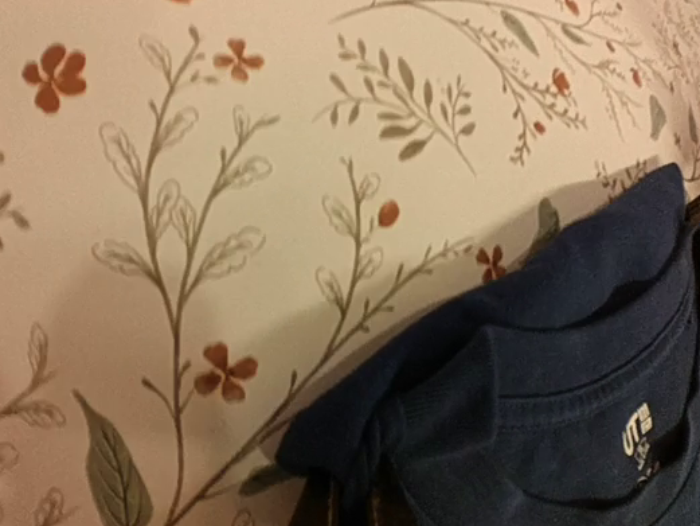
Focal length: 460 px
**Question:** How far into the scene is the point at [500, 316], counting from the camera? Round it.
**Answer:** Roughly 12 centimetres from the viewpoint.

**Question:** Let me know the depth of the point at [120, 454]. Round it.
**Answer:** It's roughly 9 centimetres from the lens.

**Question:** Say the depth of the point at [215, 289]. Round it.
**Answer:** About 10 centimetres.

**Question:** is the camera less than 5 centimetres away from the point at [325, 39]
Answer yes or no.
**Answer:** No.

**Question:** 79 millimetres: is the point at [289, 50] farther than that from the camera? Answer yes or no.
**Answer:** Yes.

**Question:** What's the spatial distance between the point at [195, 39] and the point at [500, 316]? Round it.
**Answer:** Somewhere around 11 centimetres.

